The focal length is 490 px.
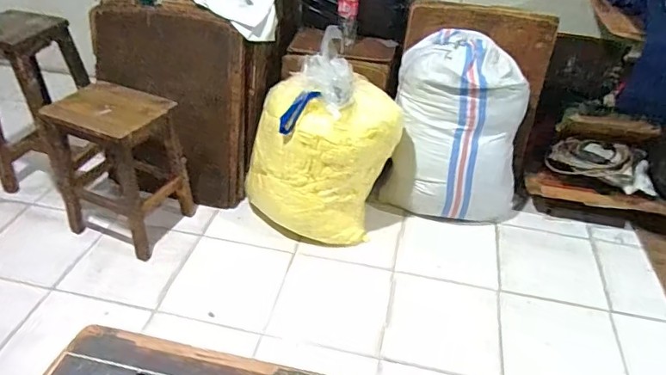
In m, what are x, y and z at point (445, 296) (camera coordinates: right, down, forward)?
(0.423, 0.410, 1.864)

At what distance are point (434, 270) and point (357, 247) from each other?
1.072ft

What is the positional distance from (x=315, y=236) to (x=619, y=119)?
4.626 ft

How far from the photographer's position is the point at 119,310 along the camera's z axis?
1.749 m

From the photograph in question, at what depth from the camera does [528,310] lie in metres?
1.835

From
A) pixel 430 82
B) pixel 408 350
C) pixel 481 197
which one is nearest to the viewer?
pixel 408 350

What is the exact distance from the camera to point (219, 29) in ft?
6.339

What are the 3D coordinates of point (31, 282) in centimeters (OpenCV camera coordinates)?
(-112.8, 35.5, 184.9)

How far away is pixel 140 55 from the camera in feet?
6.797

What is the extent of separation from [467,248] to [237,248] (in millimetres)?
955

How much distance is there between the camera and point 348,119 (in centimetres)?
176.4

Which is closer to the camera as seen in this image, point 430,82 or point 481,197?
point 430,82

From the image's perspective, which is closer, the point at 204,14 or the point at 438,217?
the point at 204,14

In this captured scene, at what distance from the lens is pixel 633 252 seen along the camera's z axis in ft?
6.776

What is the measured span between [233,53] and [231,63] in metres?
0.039

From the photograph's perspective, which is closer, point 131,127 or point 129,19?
point 131,127

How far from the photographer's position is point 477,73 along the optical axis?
5.982ft

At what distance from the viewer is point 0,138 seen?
84.69 inches

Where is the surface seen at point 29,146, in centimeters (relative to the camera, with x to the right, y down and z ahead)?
(-138.8, -18.7, 226.3)

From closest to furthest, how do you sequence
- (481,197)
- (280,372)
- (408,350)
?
(280,372), (408,350), (481,197)

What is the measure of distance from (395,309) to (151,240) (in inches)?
39.43

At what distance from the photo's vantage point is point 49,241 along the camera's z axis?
198.5 cm

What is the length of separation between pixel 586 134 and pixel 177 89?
1.783 metres
